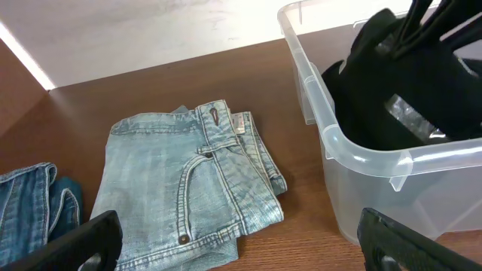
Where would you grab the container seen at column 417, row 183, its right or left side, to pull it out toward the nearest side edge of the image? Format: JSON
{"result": "right"}
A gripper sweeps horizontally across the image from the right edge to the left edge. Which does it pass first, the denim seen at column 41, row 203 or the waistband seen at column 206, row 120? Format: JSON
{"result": "the waistband"}
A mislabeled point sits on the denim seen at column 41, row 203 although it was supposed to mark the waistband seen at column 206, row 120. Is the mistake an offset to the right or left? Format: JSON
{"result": "left"}
